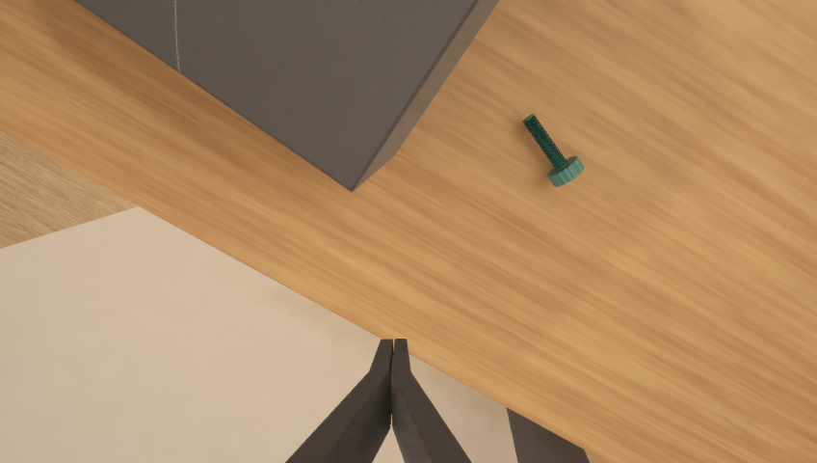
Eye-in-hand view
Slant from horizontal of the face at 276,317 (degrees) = 90 degrees
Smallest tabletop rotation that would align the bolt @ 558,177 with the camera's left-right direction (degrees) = 52 degrees
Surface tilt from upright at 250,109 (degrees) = 90 degrees
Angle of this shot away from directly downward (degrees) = 17 degrees
